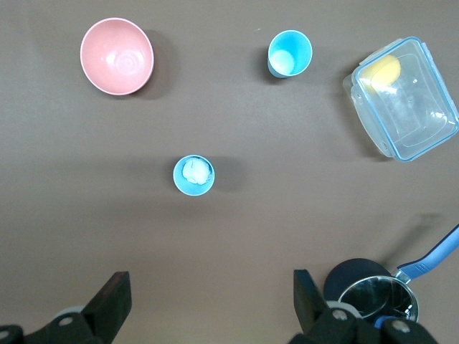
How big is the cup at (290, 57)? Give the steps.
Actual size ~ 8.7 cm
Edges: (290, 30), (290, 76)
Size in the image = 76 - 30 = 46 px
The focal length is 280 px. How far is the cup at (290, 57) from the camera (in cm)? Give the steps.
Depth = focal length * actual size / size in the image = 280 * 8.7 / 46 = 53.0 cm
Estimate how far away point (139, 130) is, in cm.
58.1
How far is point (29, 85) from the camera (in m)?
0.56
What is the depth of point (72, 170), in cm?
59.4
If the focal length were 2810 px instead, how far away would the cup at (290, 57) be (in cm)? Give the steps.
Depth = focal length * actual size / size in the image = 2810 * 8.7 / 46 = 531.5 cm
